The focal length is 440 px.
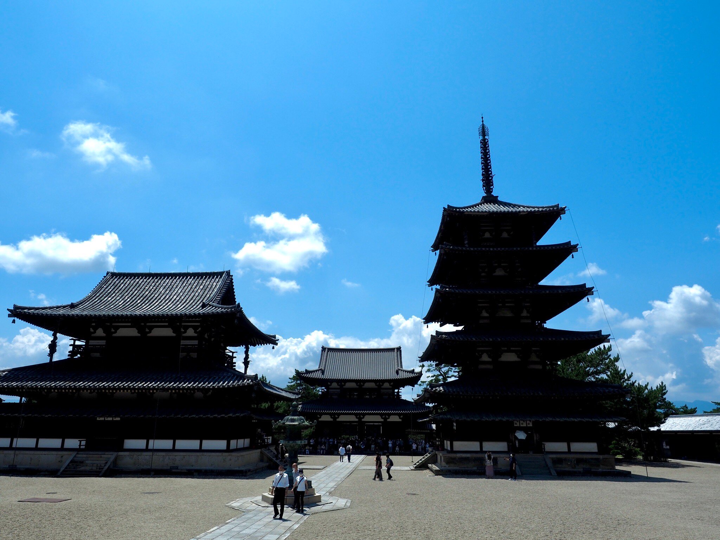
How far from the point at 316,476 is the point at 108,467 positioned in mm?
12392

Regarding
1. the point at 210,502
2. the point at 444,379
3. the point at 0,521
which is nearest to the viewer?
the point at 0,521

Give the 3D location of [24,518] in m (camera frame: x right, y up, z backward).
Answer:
(-10.84, -8.03, -14.24)

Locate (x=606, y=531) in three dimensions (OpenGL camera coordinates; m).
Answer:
(7.46, -7.91, -13.30)

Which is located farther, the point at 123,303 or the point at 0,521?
the point at 123,303

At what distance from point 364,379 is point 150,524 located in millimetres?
39763

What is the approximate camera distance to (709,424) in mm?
39906

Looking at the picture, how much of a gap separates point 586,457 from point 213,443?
23153mm

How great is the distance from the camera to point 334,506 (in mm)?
17281

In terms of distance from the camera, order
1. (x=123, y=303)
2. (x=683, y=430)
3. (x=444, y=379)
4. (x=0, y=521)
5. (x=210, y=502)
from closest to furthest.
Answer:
(x=0, y=521) < (x=210, y=502) < (x=123, y=303) < (x=683, y=430) < (x=444, y=379)

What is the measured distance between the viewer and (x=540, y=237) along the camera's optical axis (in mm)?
33719

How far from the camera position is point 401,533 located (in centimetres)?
1287

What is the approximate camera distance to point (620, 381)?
40.8 metres

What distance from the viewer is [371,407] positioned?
49.8m

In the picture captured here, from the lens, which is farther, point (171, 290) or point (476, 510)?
point (171, 290)

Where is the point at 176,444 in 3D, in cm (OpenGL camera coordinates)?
(-1156, -1100, -2777)

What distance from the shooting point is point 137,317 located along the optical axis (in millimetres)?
29203

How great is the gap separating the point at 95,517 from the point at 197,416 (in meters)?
12.3

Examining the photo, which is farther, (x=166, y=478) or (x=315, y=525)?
(x=166, y=478)

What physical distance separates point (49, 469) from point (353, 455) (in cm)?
2571

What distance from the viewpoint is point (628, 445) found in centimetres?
3975

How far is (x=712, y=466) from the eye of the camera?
35156 millimetres

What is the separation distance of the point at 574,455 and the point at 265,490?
18.8 meters
